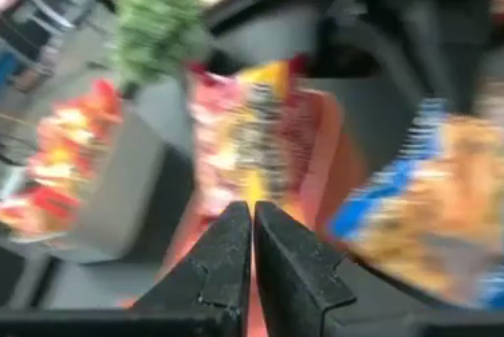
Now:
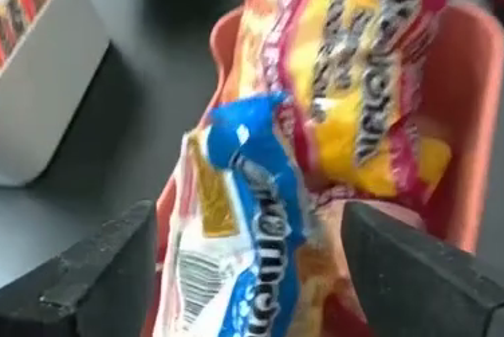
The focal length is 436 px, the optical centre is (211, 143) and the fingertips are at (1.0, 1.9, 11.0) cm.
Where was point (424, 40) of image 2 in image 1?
[295, 126]
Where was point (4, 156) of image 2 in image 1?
[104, 241]
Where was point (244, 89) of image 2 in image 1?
[207, 186]
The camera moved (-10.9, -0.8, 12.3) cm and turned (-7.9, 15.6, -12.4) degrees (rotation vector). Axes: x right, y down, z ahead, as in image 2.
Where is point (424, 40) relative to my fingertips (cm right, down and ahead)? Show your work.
Same point in image 1: (295, 126)
Lens distortion: small
Corrected for the turn = (295, 126) rotated by (7.9, -15.6, 12.4) degrees = (184, 72)
Shift in x = 184 - 424 = -240 px
Pixels from centre = 184 - 211 = -27 px
Depth = (focal length * move right - pixels from centre * move ahead) / shift = (436 * (-10.9) - (-27) * 12.3) / (-240) = (-4752.4 - (-332.1)) / (-240) = -4420.3 / (-240) = 18.4 cm
Right of the camera = (x - centre x) * depth / focal length = (424 - 211) * 18.4 / 436 = 9.0 cm
Down from the camera = (y - centre y) * depth / focal length = (40 - 143) * 18.4 / 436 = -4.3 cm
Offset = (right, down, depth) - fingertips = (9.0, -4.3, 18.4) - (1.0, 1.9, 11.0) = (8.0, -6.2, 7.4) cm
Would the fingertips close on that exact spot? no
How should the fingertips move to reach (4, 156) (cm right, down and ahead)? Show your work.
Same point in image 1: (104, 241)
Lens distortion: small
Corrected for the turn = (104, 241) rotated by (7.9, -15.6, 12.4) degrees = (-45, 146)
Shift in x = -45 - 4 = -49 px
Pixels from centre = -45 - 211 = -256 px
Depth = (focal length * move right - pixels from centre * move ahead) / shift = (436 * (-10.9) - (-256) * 12.3) / (-49) = (-4752.4 - (-3148.8)) / (-49) = -1603.6 / (-49) = 32.7 cm
Right of the camera = (x - centre x) * depth / focal length = (4 - 211) * 32.7 / 436 = -15.5 cm
Down from the camera = (y - centre y) * depth / focal length = (156 - 143) * 32.7 / 436 = 1.0 cm
Offset = (right, down, depth) - fingertips = (-15.5, 1.0, 32.7) - (1.0, 1.9, 11.0) = (-16.5, -0.9, 21.7) cm
Would the fingertips close on that exact spot? no
